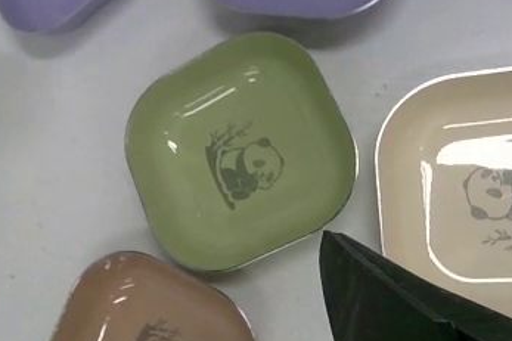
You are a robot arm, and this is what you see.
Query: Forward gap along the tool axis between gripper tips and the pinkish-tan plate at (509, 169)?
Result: About 13.6 centimetres, forward only.
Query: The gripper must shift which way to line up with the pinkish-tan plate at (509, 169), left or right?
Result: right
